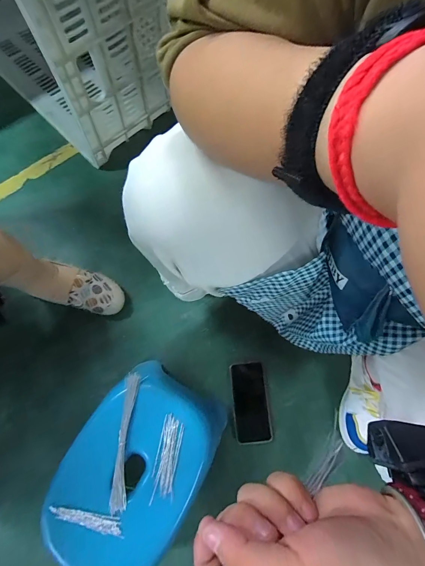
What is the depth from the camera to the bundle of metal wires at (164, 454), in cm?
43.5
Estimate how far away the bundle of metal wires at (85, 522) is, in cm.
40.7
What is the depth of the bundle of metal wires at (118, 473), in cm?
43.6
